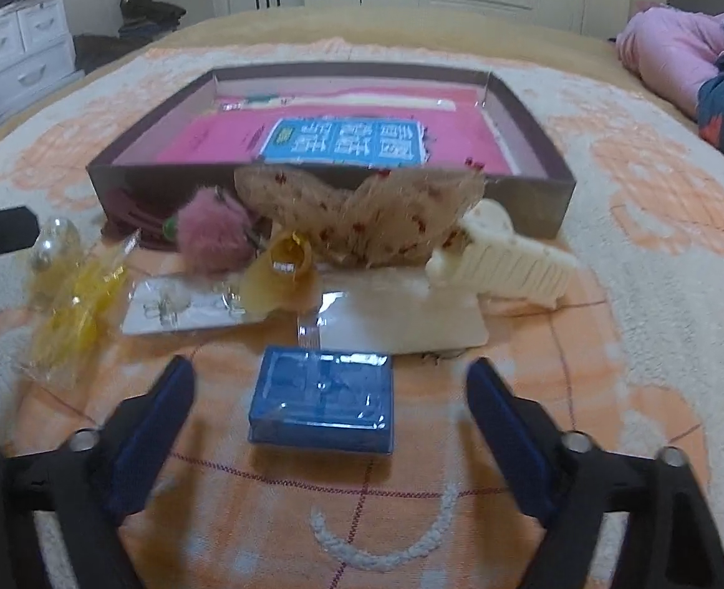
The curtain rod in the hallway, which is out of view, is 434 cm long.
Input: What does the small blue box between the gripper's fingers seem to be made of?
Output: It seems to be made of shiny, slightly see-through plastic.
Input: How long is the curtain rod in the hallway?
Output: The curtain rod in the hallway is 434 cm long.
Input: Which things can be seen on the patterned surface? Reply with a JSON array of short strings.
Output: ["shallow open box", "small blue box", "pink fluffy ball", "sheer bow with dark red spots", "cream-coloured hair claw clip", "yellow item in clear wrapping"]
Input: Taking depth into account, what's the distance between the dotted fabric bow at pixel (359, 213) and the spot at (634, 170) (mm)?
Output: 300
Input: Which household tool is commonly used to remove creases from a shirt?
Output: A clothes iron
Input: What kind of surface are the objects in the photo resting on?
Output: They are resting on a soft blanket or bedspread with an orange and white pattern.
